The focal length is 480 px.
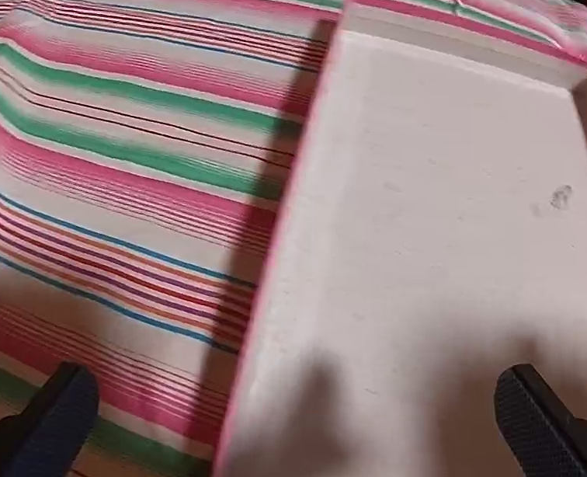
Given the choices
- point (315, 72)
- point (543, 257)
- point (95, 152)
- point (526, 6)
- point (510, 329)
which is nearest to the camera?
point (510, 329)

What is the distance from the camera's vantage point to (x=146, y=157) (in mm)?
241

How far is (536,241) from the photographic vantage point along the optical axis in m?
0.221

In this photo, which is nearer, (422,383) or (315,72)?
(422,383)

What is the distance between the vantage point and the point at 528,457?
8.7 centimetres

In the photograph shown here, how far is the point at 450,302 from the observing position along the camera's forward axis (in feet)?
0.663

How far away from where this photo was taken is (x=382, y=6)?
0.927 feet

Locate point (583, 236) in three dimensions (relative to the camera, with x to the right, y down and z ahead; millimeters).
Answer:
(158, 0, 226)

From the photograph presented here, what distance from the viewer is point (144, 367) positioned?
18.1 cm

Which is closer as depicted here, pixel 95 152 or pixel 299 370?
pixel 299 370

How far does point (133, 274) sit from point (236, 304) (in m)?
0.049

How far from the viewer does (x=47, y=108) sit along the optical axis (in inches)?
10.19

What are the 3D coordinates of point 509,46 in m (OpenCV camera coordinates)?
(0.146, -0.129, 0.279)

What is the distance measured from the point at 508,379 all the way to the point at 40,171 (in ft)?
0.789

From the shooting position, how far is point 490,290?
20.6 centimetres

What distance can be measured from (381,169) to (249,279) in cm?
8.9

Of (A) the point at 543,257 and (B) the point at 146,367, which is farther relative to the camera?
(A) the point at 543,257

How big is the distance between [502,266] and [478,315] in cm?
3.1

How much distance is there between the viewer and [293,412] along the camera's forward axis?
175 millimetres

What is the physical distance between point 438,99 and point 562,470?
9.41 inches

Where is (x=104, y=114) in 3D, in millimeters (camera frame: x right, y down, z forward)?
(-111, -72, 257)

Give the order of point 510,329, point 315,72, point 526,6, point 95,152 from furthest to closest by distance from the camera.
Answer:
point 526,6, point 315,72, point 95,152, point 510,329
